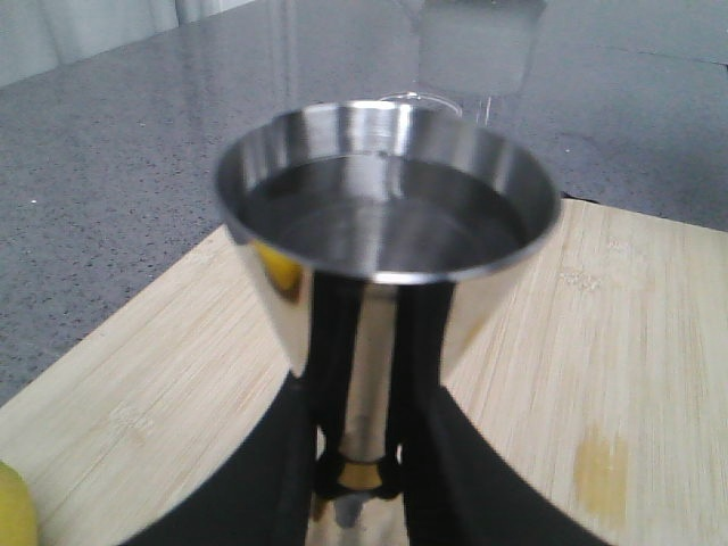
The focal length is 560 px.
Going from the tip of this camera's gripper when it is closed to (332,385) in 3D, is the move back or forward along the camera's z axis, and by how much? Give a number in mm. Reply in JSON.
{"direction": "back", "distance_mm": 33}

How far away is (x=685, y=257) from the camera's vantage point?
1.001 feet

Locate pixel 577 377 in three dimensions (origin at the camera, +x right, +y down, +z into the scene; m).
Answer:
(0.087, 0.052, 0.231)

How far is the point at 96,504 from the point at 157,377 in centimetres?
5.3

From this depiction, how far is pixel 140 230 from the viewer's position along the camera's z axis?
337mm

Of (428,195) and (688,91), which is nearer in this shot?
(428,195)

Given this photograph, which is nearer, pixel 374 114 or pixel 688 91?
pixel 374 114

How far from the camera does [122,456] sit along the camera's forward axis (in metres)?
0.193

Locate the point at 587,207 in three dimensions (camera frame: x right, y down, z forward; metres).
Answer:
(0.136, -0.026, 0.344)

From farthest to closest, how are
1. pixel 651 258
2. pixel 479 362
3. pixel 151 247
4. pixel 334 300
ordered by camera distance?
pixel 151 247 → pixel 651 258 → pixel 479 362 → pixel 334 300

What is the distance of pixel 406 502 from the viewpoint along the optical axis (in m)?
0.071

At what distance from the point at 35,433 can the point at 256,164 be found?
0.161 meters

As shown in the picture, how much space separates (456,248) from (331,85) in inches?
19.07

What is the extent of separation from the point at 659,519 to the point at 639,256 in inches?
6.12

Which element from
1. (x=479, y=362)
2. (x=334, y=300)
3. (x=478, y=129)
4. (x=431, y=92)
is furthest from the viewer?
(x=431, y=92)

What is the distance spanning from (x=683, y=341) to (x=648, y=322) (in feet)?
0.052

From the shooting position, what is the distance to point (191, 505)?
2.57 inches

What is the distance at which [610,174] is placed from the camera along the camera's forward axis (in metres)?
0.425

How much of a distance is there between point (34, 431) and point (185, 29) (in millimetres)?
608

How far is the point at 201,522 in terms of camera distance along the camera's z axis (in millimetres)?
63

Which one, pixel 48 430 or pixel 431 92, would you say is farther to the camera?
pixel 431 92

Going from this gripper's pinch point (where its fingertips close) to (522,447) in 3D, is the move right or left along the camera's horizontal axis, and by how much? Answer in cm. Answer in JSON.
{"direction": "right", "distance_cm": 5.7}

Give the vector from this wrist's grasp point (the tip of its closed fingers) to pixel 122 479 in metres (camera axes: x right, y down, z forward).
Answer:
(-0.079, 0.042, 0.070)

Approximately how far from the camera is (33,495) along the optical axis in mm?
180

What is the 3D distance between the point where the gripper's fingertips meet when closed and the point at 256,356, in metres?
0.125

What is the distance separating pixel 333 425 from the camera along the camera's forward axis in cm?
8.9

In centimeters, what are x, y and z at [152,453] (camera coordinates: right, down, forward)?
(-7.3, 7.0, 19.4)
